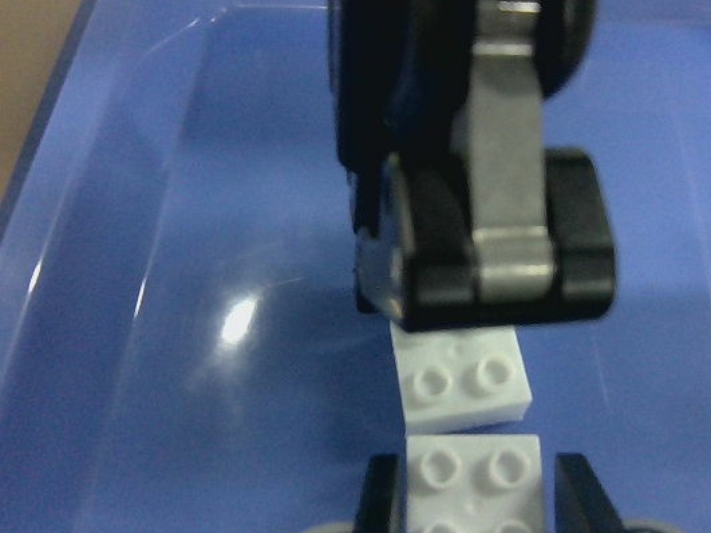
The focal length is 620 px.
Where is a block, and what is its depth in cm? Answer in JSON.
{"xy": [474, 486], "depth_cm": 14.1}
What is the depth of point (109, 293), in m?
0.180
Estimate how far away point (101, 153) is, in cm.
18.3
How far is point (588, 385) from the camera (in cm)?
17.8
